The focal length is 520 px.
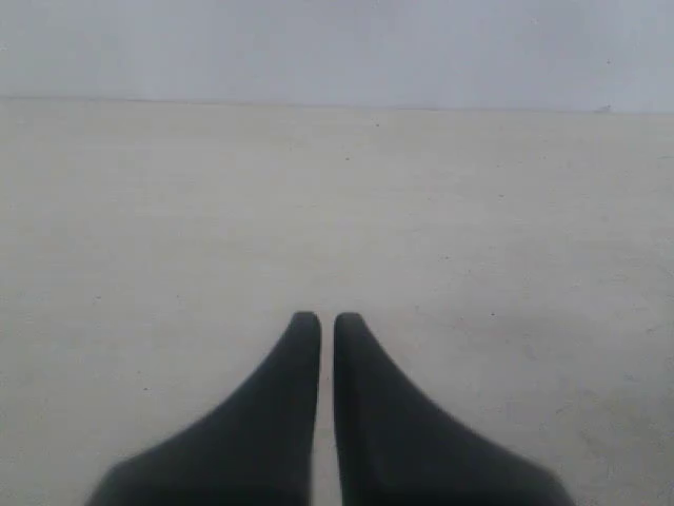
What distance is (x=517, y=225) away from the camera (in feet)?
1.476

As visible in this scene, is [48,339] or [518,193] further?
[518,193]

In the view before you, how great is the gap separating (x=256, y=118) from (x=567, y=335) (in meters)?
0.409

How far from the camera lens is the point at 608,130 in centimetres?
61.4

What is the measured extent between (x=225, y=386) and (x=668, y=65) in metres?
0.625

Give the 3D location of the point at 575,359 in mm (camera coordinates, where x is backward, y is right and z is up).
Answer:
(-332, 153, -83)

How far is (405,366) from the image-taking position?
1.052 feet

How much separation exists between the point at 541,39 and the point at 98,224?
20.00 inches

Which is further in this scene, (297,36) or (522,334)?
(297,36)

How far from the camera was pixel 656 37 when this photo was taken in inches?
23.54

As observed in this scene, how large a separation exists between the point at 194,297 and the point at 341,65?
1.177ft

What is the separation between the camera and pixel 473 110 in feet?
2.128

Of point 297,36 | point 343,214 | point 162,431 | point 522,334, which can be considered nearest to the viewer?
point 162,431

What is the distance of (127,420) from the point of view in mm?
285

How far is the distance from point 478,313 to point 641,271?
15.1cm

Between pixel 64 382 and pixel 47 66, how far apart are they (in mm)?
440

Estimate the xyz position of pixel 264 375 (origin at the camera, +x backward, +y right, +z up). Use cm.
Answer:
(-8.6, -1.2, -2.4)

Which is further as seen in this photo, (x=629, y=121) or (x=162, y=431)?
(x=629, y=121)

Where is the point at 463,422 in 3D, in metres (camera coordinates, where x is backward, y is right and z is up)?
(-0.292, 0.072, -0.108)

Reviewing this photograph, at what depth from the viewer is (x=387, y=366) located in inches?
3.63

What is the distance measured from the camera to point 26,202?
1.475 feet

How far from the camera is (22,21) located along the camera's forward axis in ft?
1.864

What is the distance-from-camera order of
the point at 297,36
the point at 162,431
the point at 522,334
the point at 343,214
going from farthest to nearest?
the point at 297,36 → the point at 343,214 → the point at 522,334 → the point at 162,431
